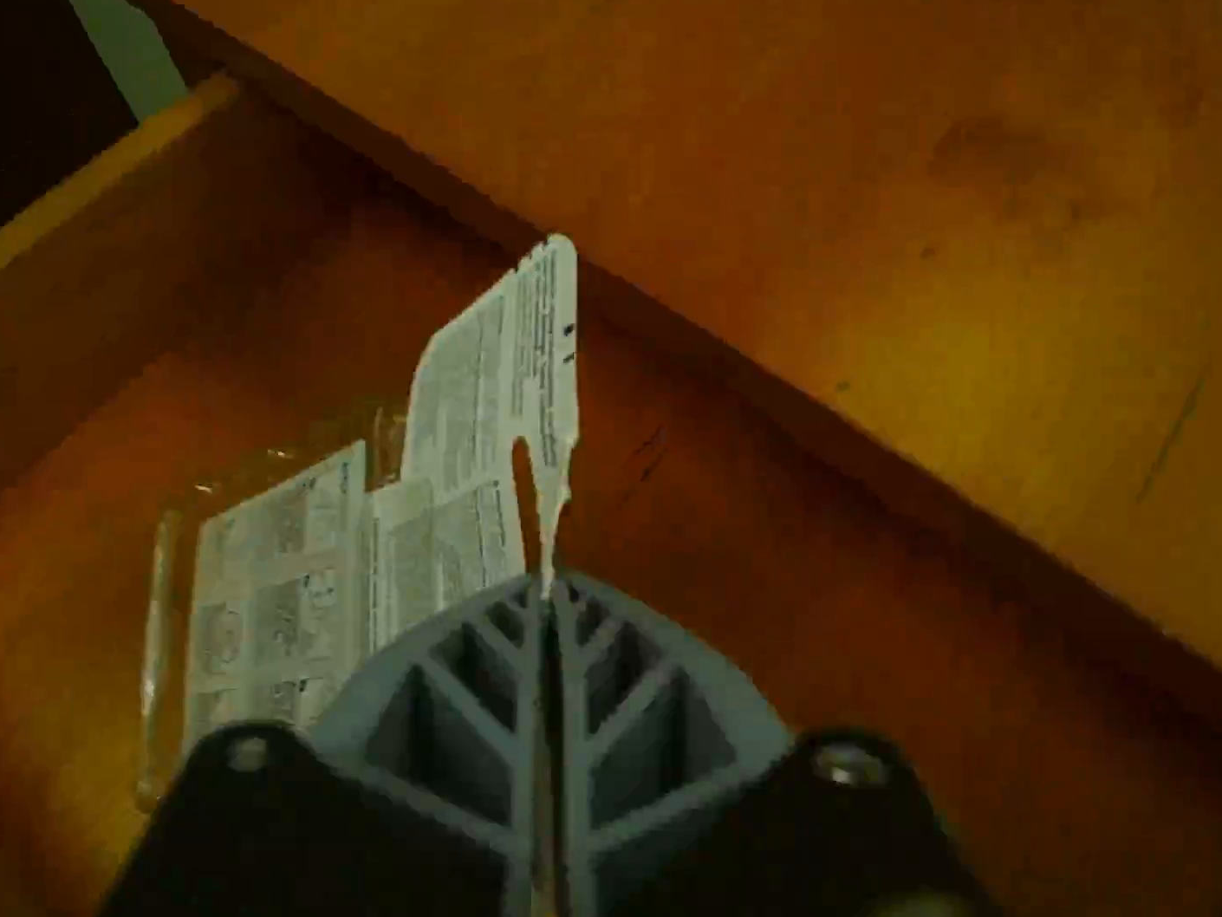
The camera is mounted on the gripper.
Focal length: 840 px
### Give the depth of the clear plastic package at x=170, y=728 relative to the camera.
0.233m

